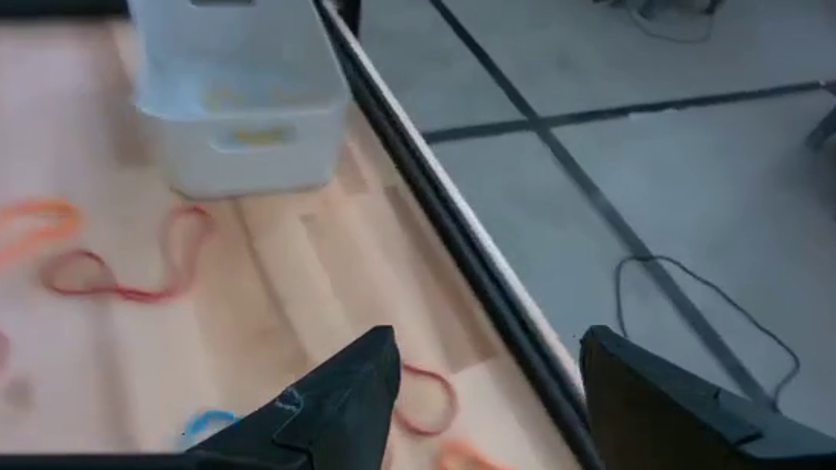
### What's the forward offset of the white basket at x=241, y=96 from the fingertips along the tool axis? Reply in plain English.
Along where the gripper points, the separation between its tips and the white basket at x=241, y=96 is 37.4 centimetres.

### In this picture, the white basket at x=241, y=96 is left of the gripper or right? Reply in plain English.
With respect to the fingers, the white basket at x=241, y=96 is located on the left.

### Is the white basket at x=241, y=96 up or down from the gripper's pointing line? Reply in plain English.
In the gripper frame, the vertical direction toward the white basket at x=241, y=96 is up.

